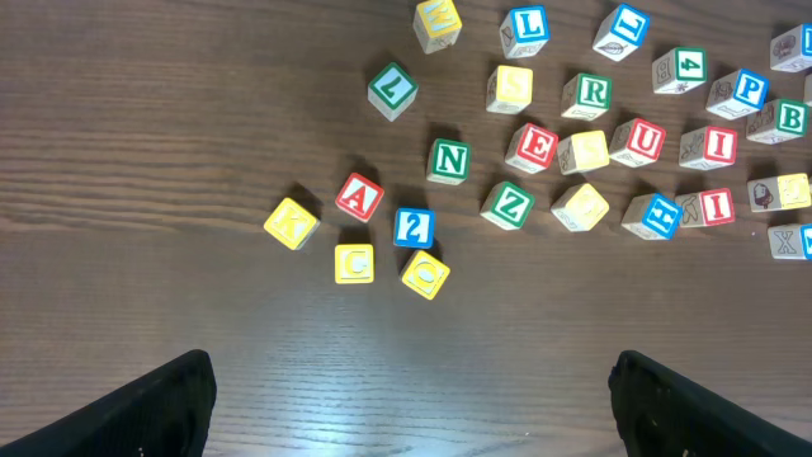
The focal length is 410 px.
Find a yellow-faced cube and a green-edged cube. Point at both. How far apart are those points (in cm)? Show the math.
Yellow-faced cube: pixel (424, 274), depth ≈ 32.8 cm
Green-edged cube: pixel (509, 203), depth ≈ 33.7 cm
Gap across the image ≈ 9.0 cm
Depth gap = 33.7 - 32.8 = 0.9 cm
Distance = √(gap across the image² + depth gap²) = √(9.0² + 0.9²) = 9.0 cm
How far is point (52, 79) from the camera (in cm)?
33.4
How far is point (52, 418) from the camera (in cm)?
32.2
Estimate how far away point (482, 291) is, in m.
0.36
